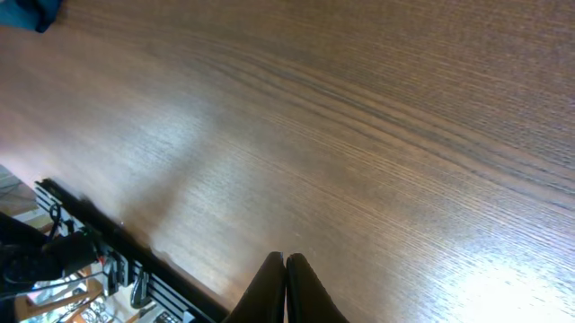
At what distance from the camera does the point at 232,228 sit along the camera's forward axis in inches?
14.46

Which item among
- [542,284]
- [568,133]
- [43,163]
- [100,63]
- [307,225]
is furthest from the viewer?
[43,163]

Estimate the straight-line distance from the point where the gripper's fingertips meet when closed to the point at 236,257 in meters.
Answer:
0.303

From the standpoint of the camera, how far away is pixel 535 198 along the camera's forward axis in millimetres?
209

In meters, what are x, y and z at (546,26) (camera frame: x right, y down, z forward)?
(0.166, -0.085, 0.183)

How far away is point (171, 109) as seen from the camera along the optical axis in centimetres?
36.5

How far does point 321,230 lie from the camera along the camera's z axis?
30.4cm

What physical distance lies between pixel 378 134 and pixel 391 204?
64mm

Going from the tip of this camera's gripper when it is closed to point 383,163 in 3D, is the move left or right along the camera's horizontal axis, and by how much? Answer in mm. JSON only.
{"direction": "right", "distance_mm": 86}

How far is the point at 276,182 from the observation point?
31.6cm

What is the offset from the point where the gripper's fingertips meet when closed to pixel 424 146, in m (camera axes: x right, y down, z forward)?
(0.113, -0.046, 0.140)

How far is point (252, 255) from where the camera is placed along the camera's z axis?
361 mm

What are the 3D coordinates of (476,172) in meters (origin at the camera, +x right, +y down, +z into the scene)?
(0.147, 0.009, 0.222)

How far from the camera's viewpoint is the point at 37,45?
47.9 centimetres

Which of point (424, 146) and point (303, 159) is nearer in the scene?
point (424, 146)

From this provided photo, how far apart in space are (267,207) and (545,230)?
9.53 inches

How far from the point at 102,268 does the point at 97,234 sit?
7.2 centimetres

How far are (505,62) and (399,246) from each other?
168 millimetres

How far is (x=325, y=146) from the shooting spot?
27.7cm

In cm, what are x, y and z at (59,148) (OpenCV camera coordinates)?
(-41.8, -2.2, 53.5)

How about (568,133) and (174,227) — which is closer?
(568,133)

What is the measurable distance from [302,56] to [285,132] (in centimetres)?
7.4

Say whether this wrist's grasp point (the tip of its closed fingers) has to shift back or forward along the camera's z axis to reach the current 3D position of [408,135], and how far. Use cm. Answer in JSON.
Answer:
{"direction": "forward", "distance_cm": 14.4}

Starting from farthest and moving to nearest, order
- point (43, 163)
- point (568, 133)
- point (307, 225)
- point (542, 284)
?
point (43, 163), point (307, 225), point (542, 284), point (568, 133)

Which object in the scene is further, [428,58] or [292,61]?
[292,61]

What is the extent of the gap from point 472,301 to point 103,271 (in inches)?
21.74

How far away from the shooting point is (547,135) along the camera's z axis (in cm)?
19.6
